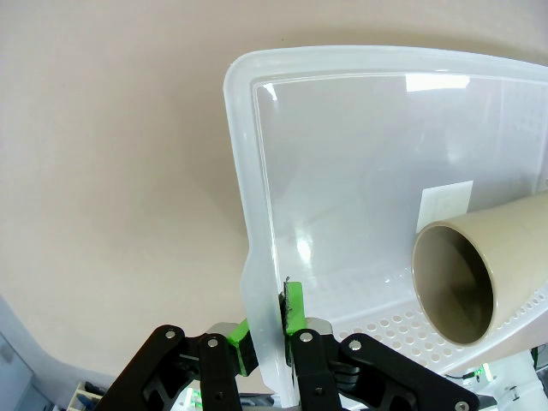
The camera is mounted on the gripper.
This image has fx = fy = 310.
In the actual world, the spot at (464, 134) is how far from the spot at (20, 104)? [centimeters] about 37 cm
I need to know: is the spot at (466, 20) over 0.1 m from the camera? yep
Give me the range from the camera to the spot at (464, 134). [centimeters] about 19 cm
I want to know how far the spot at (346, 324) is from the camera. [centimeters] about 23 cm
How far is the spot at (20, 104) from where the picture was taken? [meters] about 0.20 m
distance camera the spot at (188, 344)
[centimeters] about 10 cm
